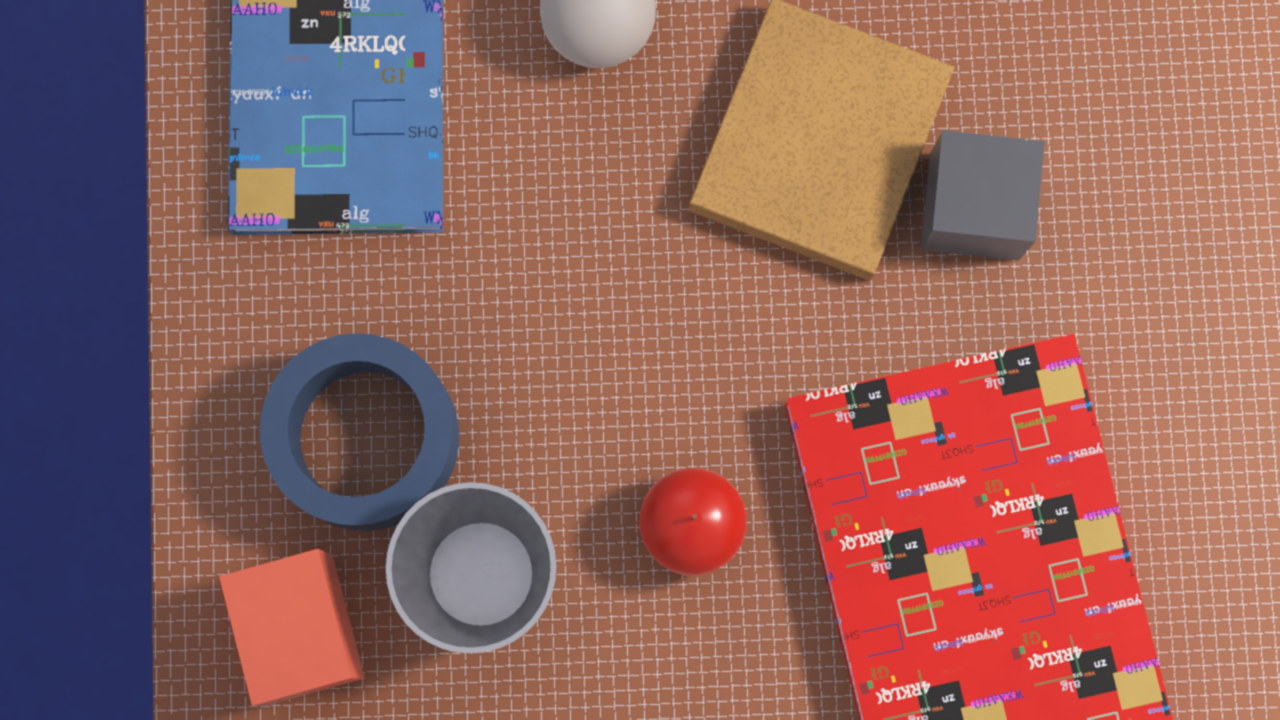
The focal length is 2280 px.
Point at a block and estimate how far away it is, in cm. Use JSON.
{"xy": [291, 627], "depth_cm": 123.7}
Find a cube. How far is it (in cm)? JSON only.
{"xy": [982, 195], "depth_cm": 127.2}
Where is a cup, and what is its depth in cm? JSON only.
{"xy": [471, 567], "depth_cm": 129.7}
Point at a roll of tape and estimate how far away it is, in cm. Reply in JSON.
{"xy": [319, 375], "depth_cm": 127.6}
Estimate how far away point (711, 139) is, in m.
1.336
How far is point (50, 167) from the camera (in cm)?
210.2
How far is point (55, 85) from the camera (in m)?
2.113
